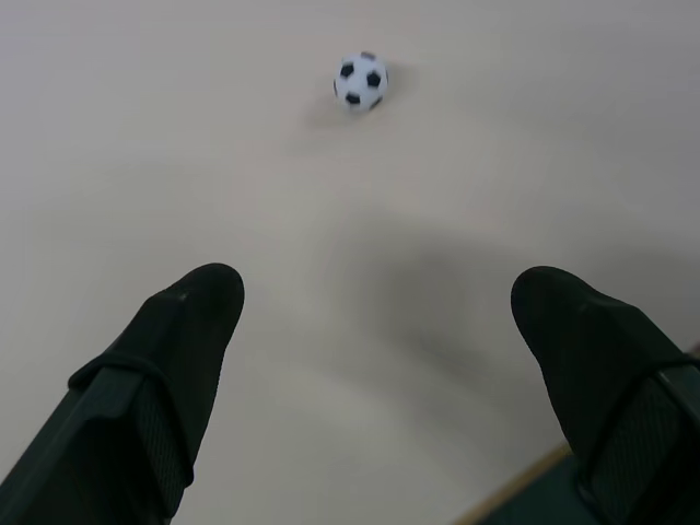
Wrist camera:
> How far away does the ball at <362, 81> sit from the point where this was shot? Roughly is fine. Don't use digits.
nineteen centimetres
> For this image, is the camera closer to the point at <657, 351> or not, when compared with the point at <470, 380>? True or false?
true
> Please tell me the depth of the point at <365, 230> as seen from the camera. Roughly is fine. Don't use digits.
fifteen centimetres
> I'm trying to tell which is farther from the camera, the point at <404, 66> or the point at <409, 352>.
the point at <404, 66>
